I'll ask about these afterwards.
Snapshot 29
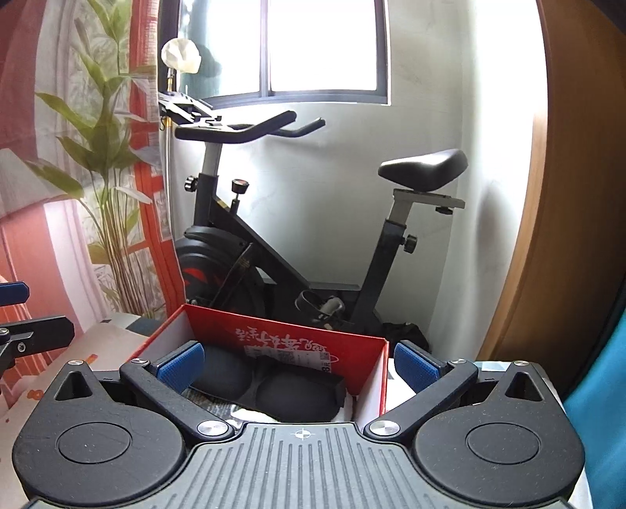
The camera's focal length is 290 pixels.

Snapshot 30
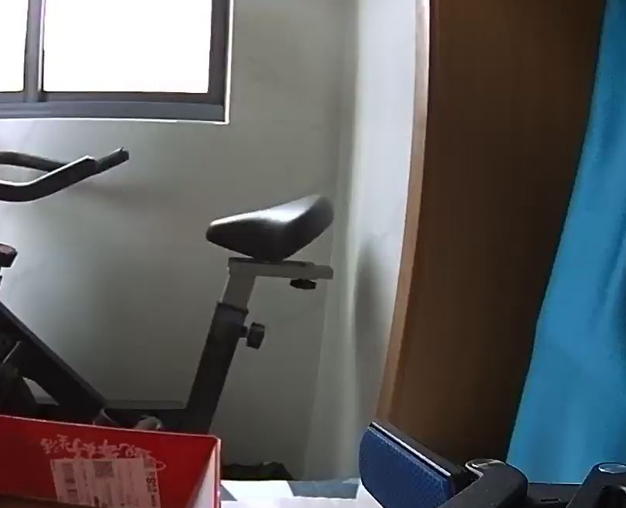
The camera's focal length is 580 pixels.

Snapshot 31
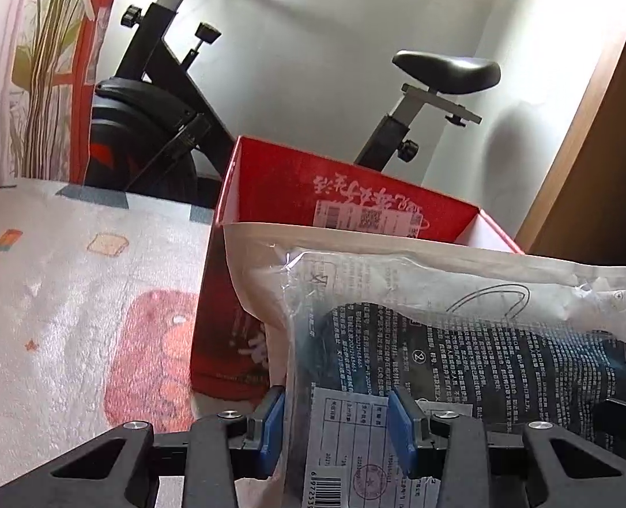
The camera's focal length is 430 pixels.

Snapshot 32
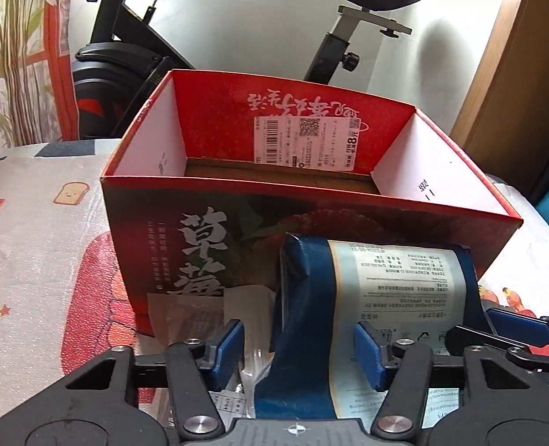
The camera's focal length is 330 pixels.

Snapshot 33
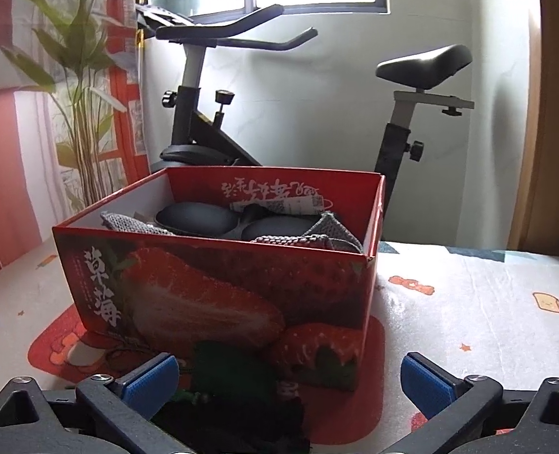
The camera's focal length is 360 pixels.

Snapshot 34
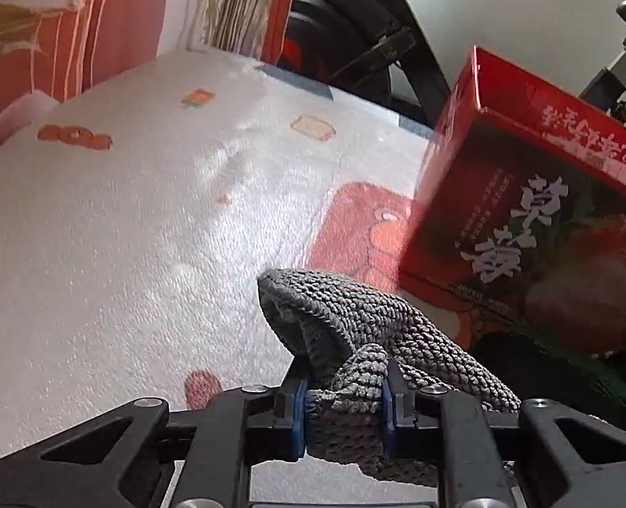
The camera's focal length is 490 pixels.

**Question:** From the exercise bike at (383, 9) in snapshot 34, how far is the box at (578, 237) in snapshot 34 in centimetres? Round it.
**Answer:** 75 cm

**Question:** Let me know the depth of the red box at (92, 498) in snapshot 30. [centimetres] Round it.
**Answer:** 63 cm

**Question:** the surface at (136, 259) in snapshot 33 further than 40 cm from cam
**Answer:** no

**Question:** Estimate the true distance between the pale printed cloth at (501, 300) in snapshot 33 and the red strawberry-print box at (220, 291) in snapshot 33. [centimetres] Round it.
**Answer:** 34 cm

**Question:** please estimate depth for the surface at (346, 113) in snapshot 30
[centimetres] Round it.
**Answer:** 132 cm

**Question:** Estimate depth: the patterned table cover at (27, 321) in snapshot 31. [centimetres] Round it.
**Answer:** 30 cm

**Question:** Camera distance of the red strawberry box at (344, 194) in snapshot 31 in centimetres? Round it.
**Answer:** 49 cm

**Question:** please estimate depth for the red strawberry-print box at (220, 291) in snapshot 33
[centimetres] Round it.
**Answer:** 27 cm

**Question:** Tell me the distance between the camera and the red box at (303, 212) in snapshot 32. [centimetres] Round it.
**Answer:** 19 cm

